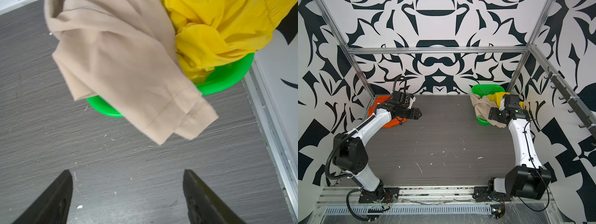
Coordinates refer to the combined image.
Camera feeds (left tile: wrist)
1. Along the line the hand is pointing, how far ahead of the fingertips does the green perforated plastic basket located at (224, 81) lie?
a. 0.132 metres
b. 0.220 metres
a
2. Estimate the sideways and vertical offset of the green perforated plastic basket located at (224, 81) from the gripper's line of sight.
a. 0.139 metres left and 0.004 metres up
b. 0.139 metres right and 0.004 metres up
b
